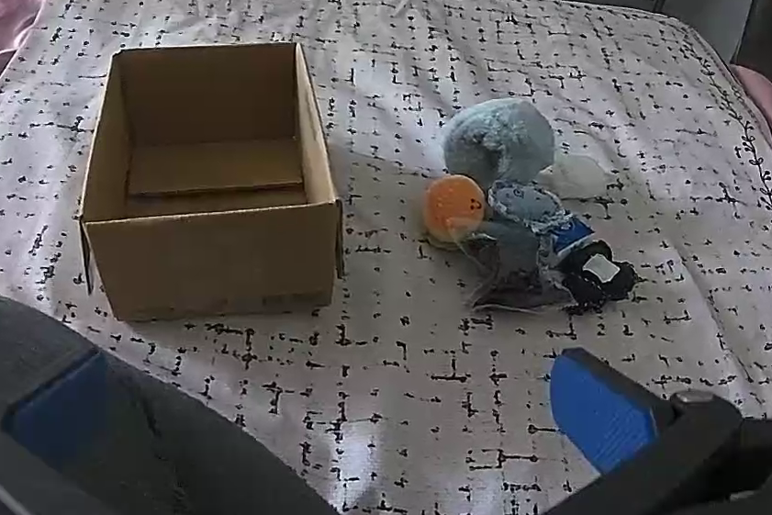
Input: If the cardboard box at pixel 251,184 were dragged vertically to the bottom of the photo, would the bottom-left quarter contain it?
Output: Yes.
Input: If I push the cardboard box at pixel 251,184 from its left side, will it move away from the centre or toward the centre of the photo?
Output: Toward the centre.
